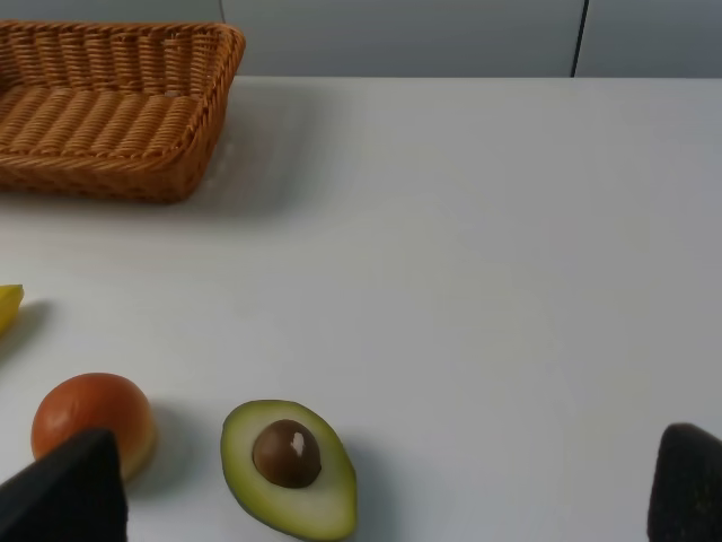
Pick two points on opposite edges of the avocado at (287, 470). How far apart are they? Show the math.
Actual span ~ 6.8 cm
Edge pixels: (223, 470), (353, 470)
Span in the image = 353 - 223 = 130 px
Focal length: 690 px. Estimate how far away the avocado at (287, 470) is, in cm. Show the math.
Distance from the camera = focal length * actual span / span in the image = 690 * 6.8 / 130 = 36.1 cm
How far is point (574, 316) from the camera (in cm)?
47.1
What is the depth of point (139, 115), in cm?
61.9
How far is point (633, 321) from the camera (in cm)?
46.7
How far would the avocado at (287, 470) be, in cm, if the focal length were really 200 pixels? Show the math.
Distance from the camera = focal length * actual span / span in the image = 200 * 6.8 / 130 = 10.5 cm
